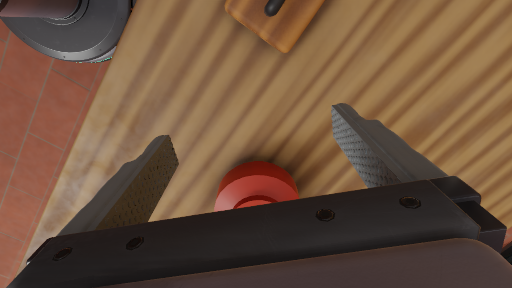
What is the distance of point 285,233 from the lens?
0.064 meters

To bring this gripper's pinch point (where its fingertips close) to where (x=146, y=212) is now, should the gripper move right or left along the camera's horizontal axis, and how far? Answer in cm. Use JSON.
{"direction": "left", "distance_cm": 5.3}

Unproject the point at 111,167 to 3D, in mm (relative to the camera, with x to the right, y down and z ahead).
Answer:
(-194, 32, 359)

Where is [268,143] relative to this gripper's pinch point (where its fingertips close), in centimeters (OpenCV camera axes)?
(1.9, 0.5, 16.1)

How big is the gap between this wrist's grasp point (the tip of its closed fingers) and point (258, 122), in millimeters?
151

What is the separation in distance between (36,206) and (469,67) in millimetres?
1794

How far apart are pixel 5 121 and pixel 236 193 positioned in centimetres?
140.5

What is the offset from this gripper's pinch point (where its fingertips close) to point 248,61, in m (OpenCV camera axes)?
(-0.005, -0.088, 0.119)

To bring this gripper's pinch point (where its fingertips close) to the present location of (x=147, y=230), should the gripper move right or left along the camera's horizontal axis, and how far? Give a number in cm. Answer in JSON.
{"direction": "left", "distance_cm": 2.7}

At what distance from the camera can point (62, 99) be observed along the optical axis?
1152mm

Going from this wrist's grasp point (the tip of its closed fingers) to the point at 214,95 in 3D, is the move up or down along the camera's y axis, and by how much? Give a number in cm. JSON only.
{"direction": "up", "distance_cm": 5.2}

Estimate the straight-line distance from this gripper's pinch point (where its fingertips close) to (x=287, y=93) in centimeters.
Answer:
15.1

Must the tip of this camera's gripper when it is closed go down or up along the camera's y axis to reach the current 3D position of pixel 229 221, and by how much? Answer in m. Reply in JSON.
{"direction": "down", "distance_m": 0.026}

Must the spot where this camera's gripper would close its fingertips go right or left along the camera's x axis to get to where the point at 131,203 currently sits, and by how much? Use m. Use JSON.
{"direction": "left", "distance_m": 0.055}

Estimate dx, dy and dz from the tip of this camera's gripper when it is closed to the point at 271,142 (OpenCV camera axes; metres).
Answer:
(0.023, 0.004, 0.161)

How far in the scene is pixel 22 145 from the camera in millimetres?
1239

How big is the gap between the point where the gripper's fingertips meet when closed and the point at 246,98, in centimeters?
14.5

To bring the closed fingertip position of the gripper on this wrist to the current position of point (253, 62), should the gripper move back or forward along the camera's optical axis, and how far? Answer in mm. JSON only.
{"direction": "forward", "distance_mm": 120}

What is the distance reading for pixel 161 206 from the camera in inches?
15.22

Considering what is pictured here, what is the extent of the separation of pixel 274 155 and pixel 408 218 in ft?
0.962
